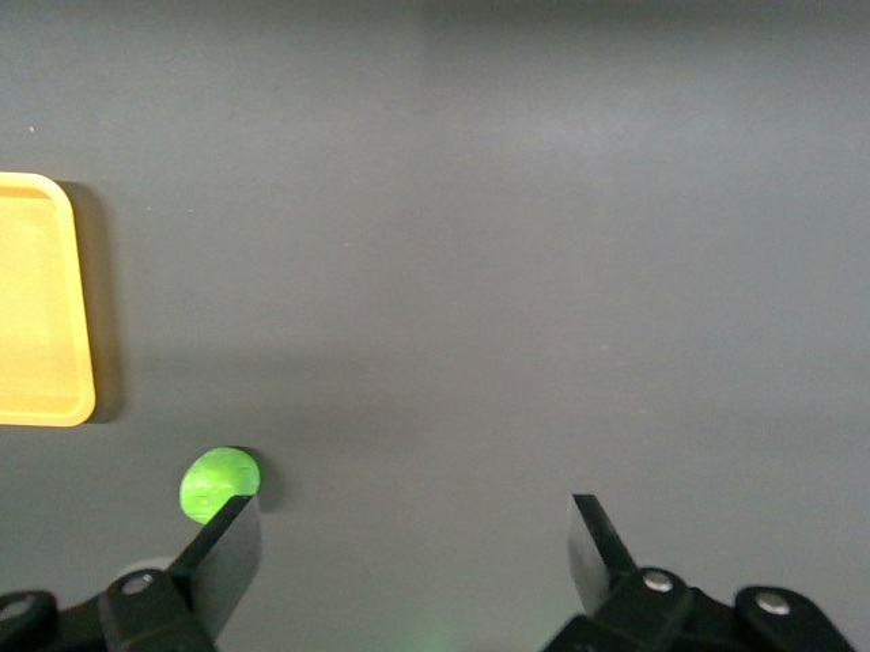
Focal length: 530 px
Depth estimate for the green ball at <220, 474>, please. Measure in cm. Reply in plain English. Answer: Roughly 55.0 cm from the viewpoint.
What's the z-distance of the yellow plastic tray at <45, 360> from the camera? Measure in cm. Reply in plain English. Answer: Depth: 57.7 cm.
